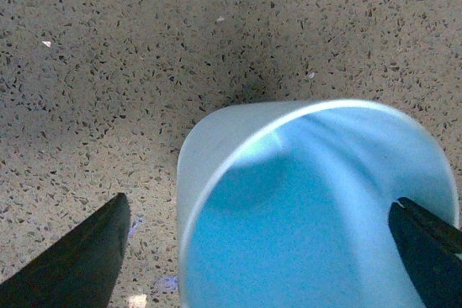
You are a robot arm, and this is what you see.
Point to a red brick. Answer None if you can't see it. None
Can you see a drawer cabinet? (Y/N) N
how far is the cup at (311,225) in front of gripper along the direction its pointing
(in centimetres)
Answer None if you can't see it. Approximately 2.5 cm.
